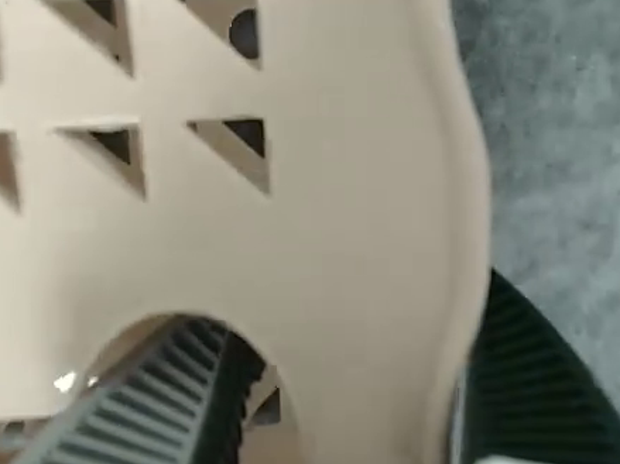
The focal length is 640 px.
### point (480,354) further from lens than point (54,452)
Yes or no?
yes

### Check whether the distance from the camera to point (591,0) exceeds 0.35 m. Yes or no?
no

### From where this photo was taken, how far away is point (504,37)? Use a full sentence.
As far as I can tell, point (504,37) is 0.150 m from the camera.

### How far does the camera sit from point (607,195)? Use a full sentence.
The scene depth at point (607,195) is 0.160 m.

### Please report the distance between the lens and point (543,155). Use a full sentence.
The depth of point (543,155) is 0.156 m.

